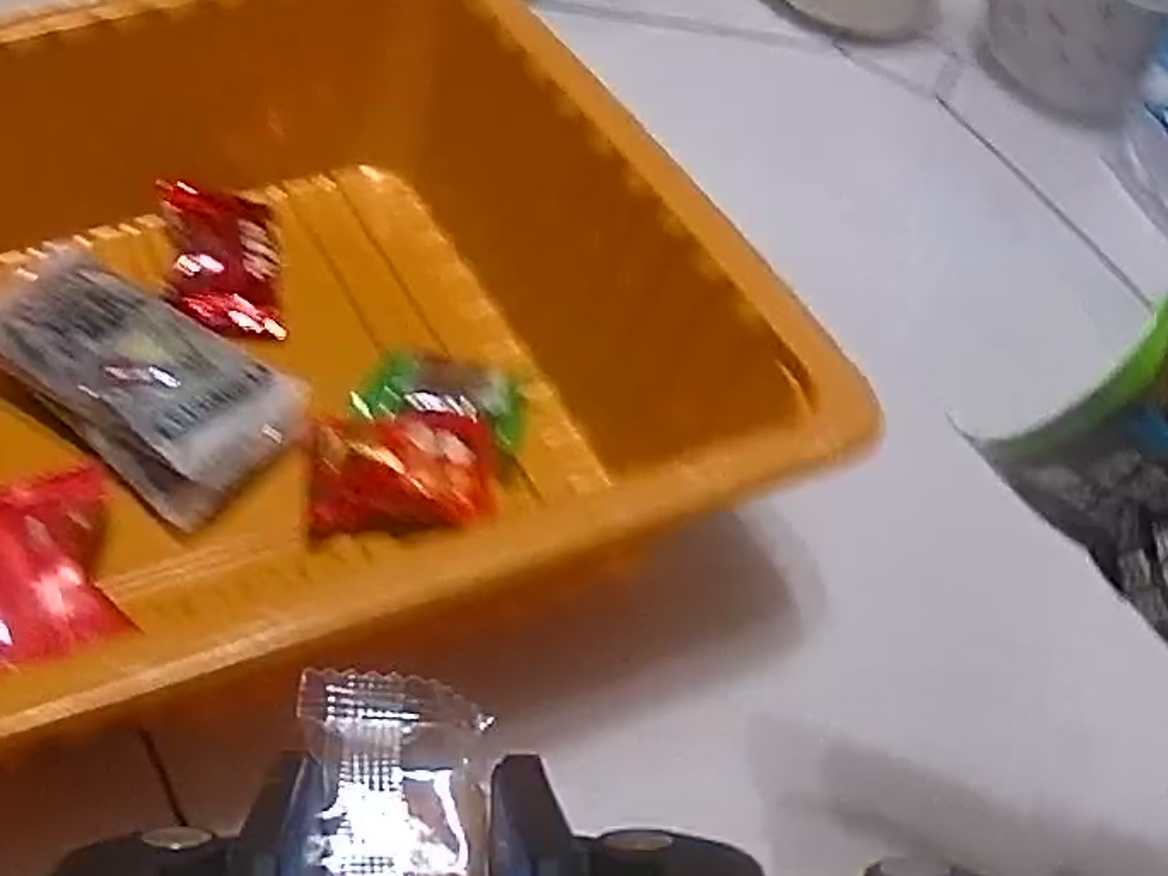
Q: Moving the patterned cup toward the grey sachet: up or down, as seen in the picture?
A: down
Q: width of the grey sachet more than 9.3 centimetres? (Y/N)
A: N
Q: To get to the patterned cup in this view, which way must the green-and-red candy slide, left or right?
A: right
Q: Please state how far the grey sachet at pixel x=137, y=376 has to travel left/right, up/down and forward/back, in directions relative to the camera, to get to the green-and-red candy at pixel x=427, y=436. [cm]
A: right by 6.9, down by 1.4 and forward by 0.3
